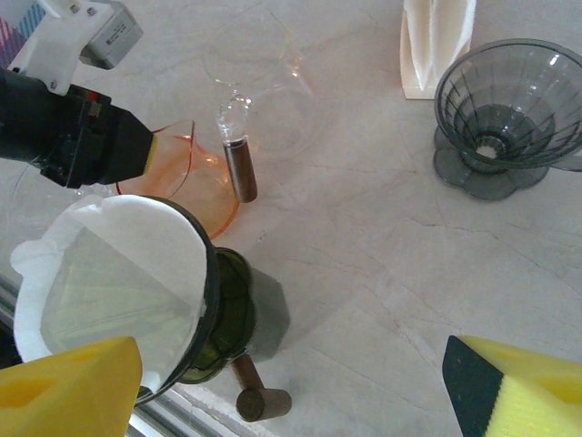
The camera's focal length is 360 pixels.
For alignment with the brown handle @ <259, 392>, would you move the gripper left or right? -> left
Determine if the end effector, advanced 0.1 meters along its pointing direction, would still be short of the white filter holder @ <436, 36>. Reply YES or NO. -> YES
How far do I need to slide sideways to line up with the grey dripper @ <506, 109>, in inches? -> right by 7.2 inches
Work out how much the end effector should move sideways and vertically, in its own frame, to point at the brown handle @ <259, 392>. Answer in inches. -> left by 0.8 inches, then down by 4.9 inches
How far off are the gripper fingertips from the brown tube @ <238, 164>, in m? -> roughly 0.230 meters
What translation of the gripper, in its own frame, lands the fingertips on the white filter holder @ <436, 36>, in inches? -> right by 5.2 inches, then up by 3.1 inches, then forward by 11.3 inches
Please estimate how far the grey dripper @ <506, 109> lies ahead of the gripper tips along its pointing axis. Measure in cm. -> roughly 24.1 centimeters
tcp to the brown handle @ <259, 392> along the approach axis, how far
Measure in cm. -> roughly 8.5 centimeters
